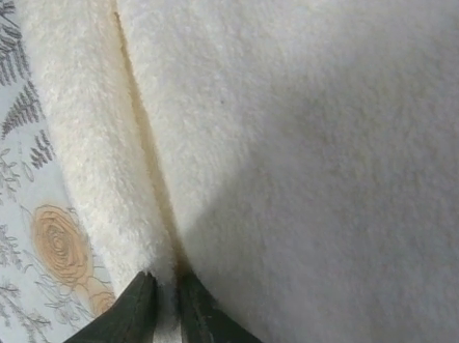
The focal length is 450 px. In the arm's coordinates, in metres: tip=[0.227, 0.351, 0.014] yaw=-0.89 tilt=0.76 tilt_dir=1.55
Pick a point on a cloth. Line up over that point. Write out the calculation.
Cloth: at (329, 129)
Where the gripper would land: (167, 279)
Offset right in the image ≈ 0.045 m
Offset up in the image ≈ 0.055 m
Image right, in the arm's axes = (cos(yaw), sin(yaw)) = (cos(-0.89), sin(-0.89)) = (0.629, -0.777)
Image up, in the arm's axes = (-sin(yaw), cos(yaw)) = (0.777, 0.629)
Move = offset right × image right + offset up × image up = 0.045 × (0.629, -0.777) + 0.055 × (0.777, 0.629) = (0.071, 0.000) m
New position = tip + move = (0.227, 0.351) + (0.071, 0.000) = (0.298, 0.351) m
Length of the move = √(0.071² + 0.000²) = 0.071 m
Already lined up (within 0.02 m)? 0.071 ≥ 0.02, so no
